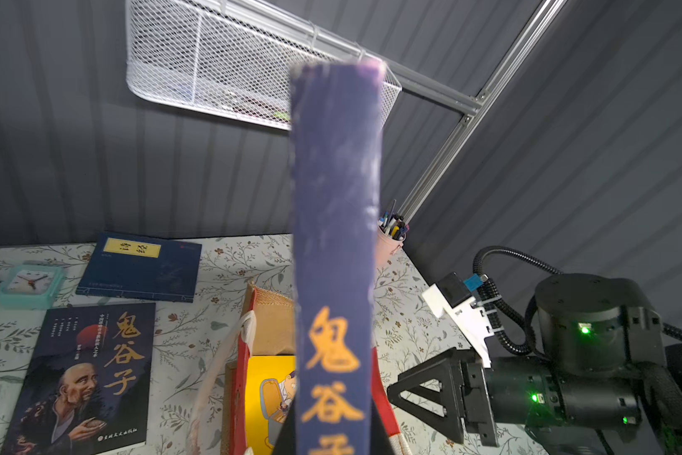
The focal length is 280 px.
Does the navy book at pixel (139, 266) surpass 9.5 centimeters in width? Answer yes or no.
Yes
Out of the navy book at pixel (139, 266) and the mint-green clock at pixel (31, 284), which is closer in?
mint-green clock
